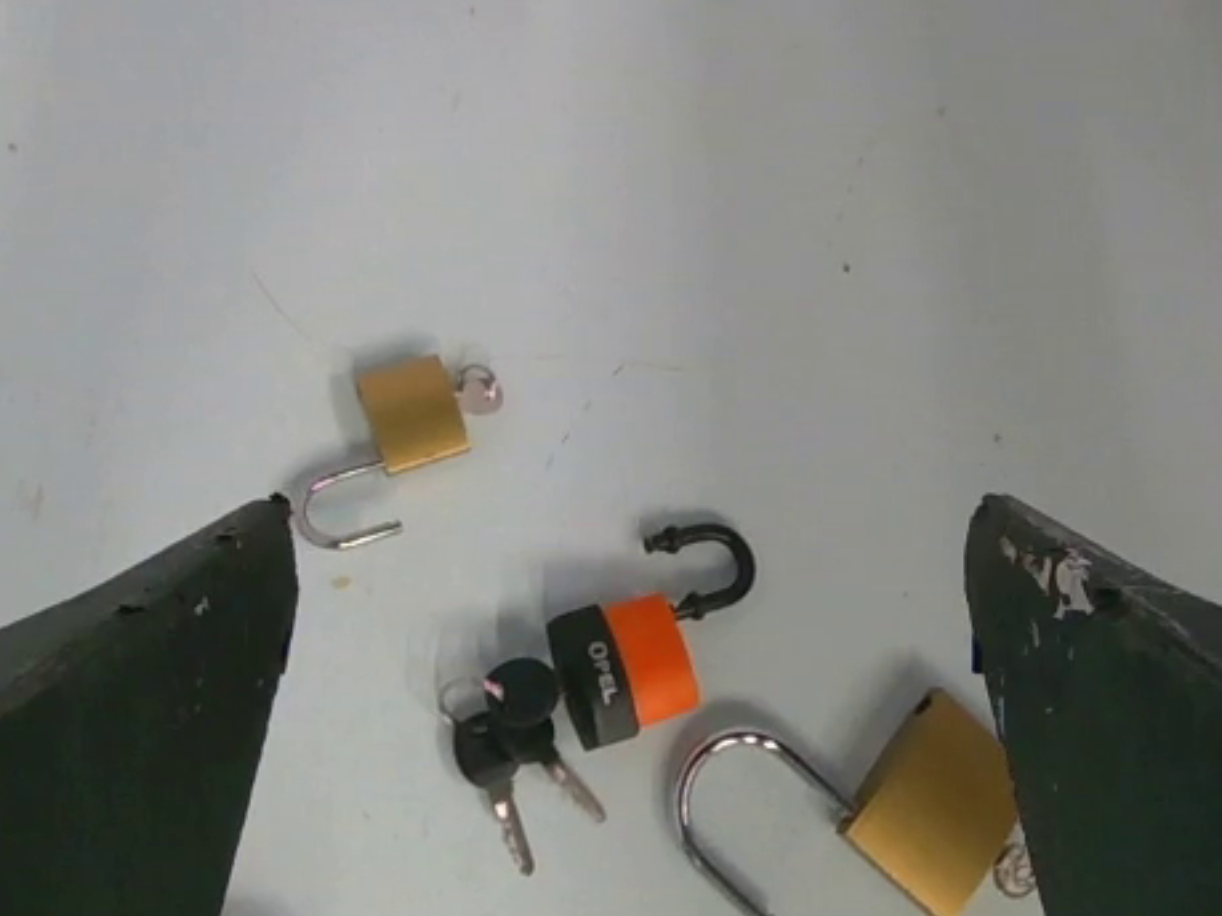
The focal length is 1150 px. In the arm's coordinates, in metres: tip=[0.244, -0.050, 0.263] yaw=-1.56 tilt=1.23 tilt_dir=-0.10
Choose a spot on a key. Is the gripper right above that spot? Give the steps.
Key: at (485, 762)
Going straight down, the gripper lands at: (418, 691)
Error right in the image ≈ 0.022 m
Error up in the image ≈ -0.023 m
Image right, in the arm's axes = (cos(yaw), sin(yaw)) = (cos(-1.56), sin(-1.56)) = (0.011, -1.000)
Image up, in the arm's axes = (-sin(yaw), cos(yaw)) = (1.000, 0.011)
Move = error right × image right + error up × image up = 0.022 × (0.011, -1.000) + (-0.023) × (1.000, 0.011) = (-0.023, -0.022) m
Goal = tip + move = (0.244, -0.050) + (-0.023, -0.022) = (0.221, -0.072) m
Distance to move = √((-0.023)² + (-0.022)²) = 0.032 m
Lined up (within 0.02 m)? 0.032 ≥ 0.02, so no
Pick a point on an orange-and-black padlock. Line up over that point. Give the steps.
Orange-and-black padlock: at (618, 643)
Going straight down, the gripper lands at: (418, 691)
Error right in the image ≈ 0.063 m
Error up in the image ≈ 0.015 m
Image right, in the arm's axes = (cos(yaw), sin(yaw)) = (cos(-1.56), sin(-1.56)) = (0.011, -1.000)
Image up, in the arm's axes = (-sin(yaw), cos(yaw)) = (1.000, 0.011)
Move = error right × image right + error up × image up = 0.063 × (0.011, -1.000) + 0.015 × (1.000, 0.011) = (0.016, -0.063) m
Goal = tip + move = (0.244, -0.050) + (0.016, -0.063) = (0.260, -0.113) m
Distance to move = √(0.016² + (-0.063)²) = 0.065 m
Already lined up (within 0.02 m)? 0.065 ≥ 0.02, so no
